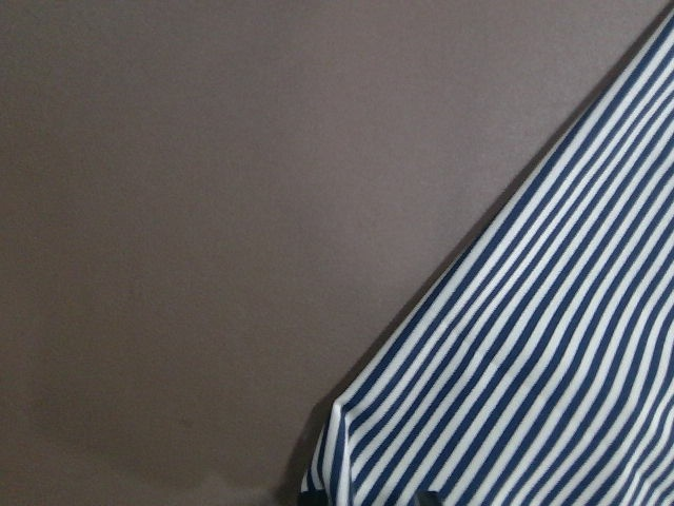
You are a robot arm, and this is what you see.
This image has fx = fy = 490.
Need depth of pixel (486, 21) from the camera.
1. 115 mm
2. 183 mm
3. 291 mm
2.

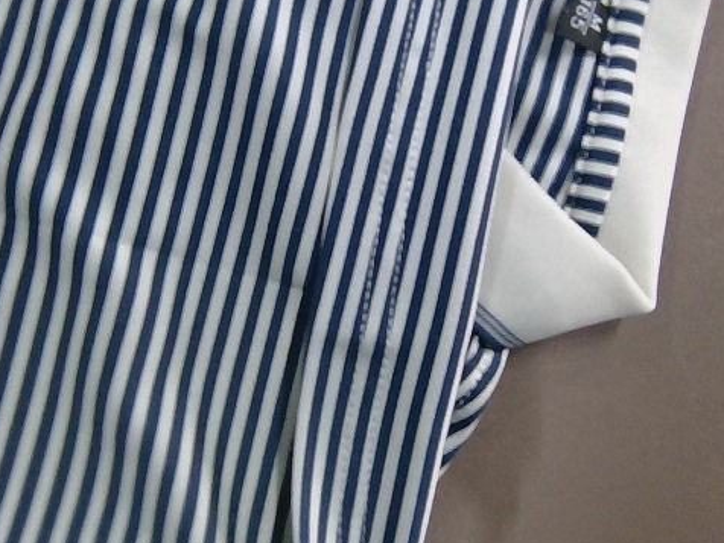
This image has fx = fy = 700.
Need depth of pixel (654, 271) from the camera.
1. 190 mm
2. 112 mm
1.

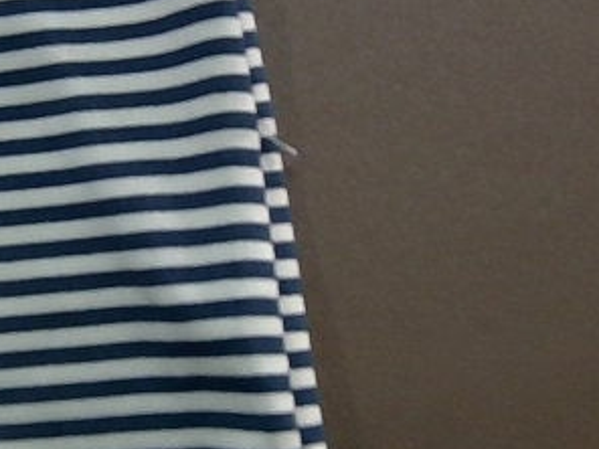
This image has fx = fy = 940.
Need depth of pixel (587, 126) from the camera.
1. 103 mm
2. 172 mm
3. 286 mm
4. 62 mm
2.

